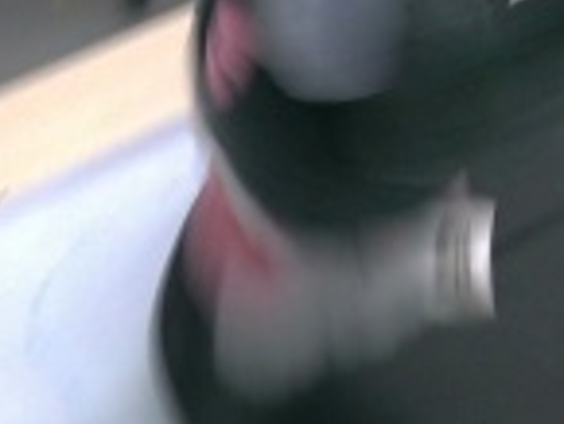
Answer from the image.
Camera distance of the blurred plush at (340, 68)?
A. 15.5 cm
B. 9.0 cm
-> A. 15.5 cm
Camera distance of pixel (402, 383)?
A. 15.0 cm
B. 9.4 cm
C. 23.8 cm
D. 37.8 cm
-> C. 23.8 cm
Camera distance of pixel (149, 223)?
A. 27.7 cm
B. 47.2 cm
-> A. 27.7 cm
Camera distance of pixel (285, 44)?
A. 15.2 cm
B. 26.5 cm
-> A. 15.2 cm
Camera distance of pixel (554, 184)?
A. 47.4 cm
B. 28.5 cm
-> B. 28.5 cm
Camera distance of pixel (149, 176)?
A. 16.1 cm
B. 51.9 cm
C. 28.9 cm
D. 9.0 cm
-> C. 28.9 cm
